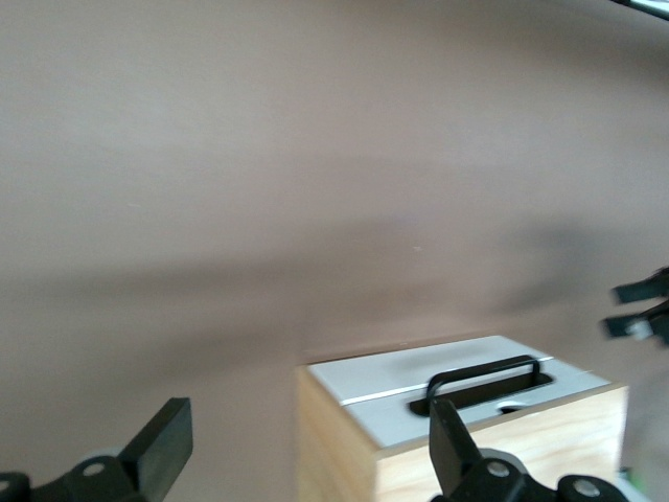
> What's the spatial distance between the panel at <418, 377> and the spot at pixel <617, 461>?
26.7 cm
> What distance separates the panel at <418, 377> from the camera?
48.5 cm
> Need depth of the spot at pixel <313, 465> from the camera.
47.9 cm
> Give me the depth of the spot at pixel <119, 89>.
38.7 cm
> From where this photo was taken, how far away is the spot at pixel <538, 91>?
63.0 cm
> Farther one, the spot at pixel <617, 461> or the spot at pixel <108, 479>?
the spot at pixel <617, 461>
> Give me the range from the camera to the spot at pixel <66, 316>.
39.5 cm
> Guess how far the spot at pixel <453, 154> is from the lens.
57.6 cm
